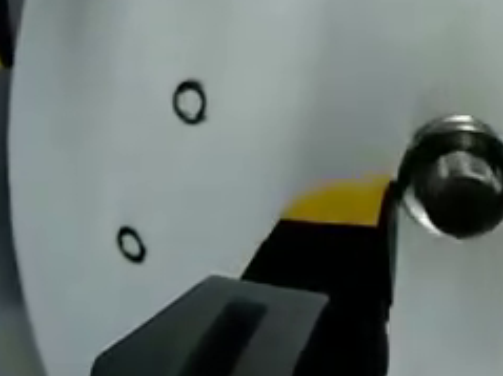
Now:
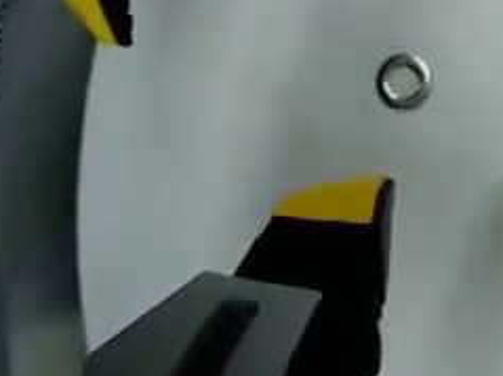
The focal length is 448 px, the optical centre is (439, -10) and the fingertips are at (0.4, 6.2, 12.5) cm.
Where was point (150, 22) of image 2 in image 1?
[54, 51]
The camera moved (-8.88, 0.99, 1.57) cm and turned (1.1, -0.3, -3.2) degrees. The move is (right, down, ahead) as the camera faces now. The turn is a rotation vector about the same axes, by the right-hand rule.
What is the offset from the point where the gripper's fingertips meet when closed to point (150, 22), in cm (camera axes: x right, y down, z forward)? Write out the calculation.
Match in image 1: (54, 51)
Lens distortion: too large to triangulate
Depth ≈ 15.6 cm
Right of the camera ≈ -11.9 cm
Down from the camera ≈ 1.3 cm
Offset = (right, down, depth) - fingertips = (-11.9, 1.3, 15.6) - (0.4, 6.2, 12.5) = (-12.3, -4.9, 3.1) cm
Between the fingers? no
